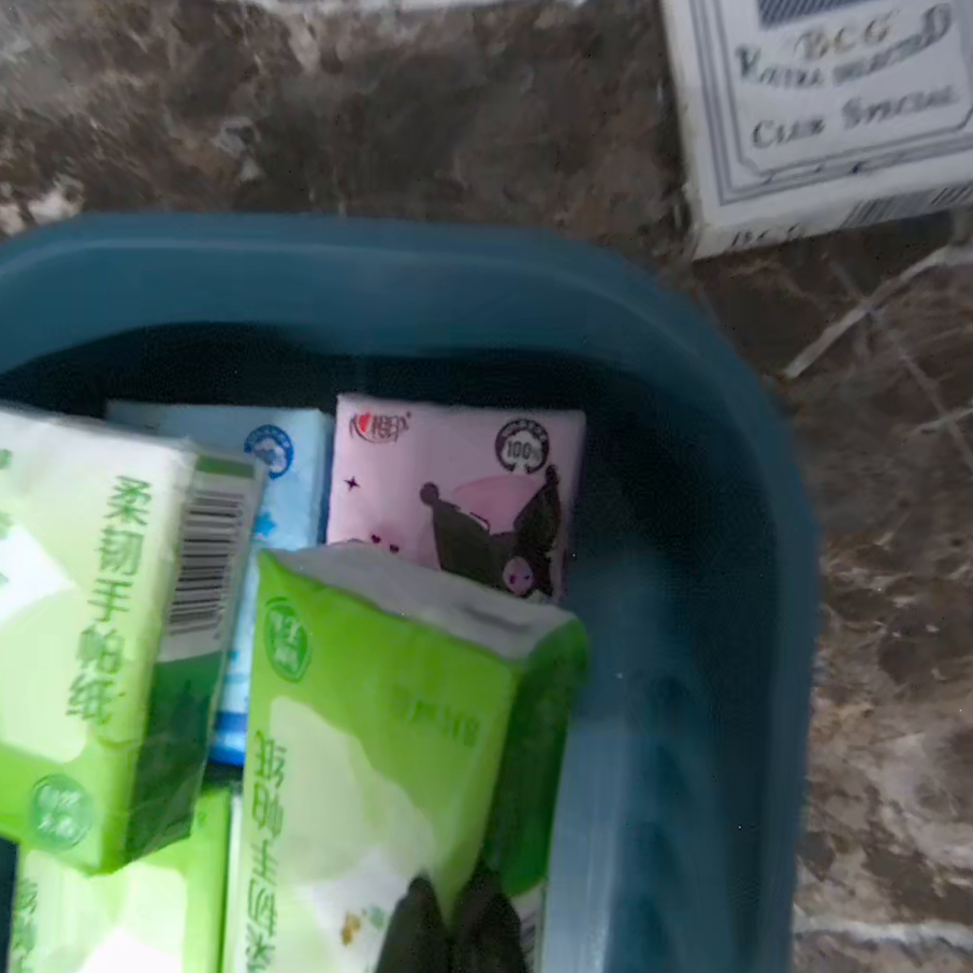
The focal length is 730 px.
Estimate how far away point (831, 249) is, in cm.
16.5
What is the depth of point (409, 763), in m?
0.097
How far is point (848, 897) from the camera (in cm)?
16.2
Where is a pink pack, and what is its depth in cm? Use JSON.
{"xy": [453, 485], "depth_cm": 14.6}
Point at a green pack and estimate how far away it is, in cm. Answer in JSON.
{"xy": [96, 522], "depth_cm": 12.7}
